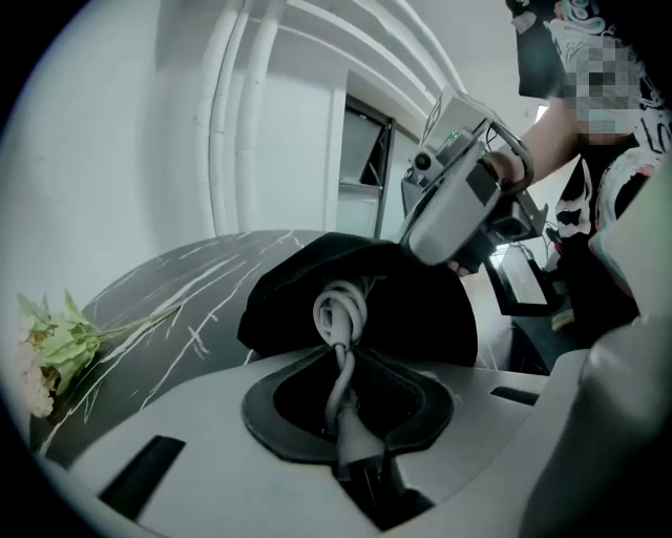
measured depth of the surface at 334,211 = 1.129 meters.
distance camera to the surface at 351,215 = 1.677 meters.
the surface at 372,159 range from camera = 1.619 meters.
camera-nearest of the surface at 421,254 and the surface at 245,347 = The surface at 421,254.
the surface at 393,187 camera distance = 1.730 meters.
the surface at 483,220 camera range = 0.068 meters.
